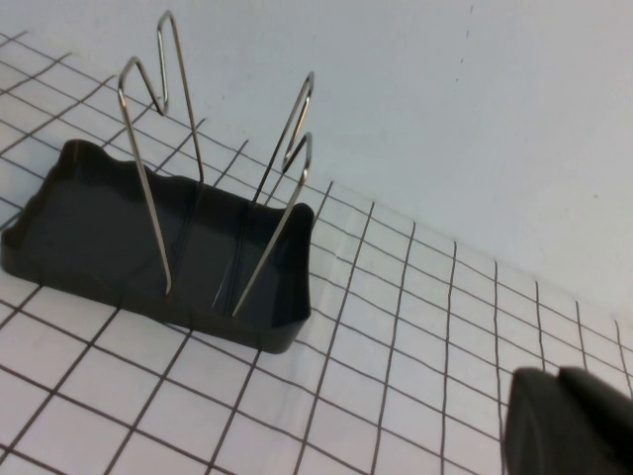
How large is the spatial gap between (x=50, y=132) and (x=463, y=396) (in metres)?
0.402

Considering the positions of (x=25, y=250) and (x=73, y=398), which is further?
(x=25, y=250)

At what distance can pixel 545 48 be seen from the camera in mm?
520

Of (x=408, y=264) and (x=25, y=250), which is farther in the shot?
(x=408, y=264)

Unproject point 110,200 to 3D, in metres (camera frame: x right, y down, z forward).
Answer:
(-0.161, -0.040, 0.474)

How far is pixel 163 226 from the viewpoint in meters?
0.476

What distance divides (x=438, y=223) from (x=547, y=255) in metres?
0.118

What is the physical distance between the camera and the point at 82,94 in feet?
1.852

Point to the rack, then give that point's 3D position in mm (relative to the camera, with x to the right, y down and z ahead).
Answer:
(100, 228), at (-160, -17, 449)

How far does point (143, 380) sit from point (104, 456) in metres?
0.054

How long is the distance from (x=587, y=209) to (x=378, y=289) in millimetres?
236

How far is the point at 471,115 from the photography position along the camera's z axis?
56.5 centimetres

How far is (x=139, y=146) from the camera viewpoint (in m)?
0.543

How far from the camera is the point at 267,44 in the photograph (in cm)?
56.7

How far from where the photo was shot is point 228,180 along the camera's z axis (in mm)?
558

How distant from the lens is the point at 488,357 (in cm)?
52.1

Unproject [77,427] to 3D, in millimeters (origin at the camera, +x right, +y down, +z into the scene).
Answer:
(-130, 97, 332)

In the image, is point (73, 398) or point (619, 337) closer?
point (73, 398)
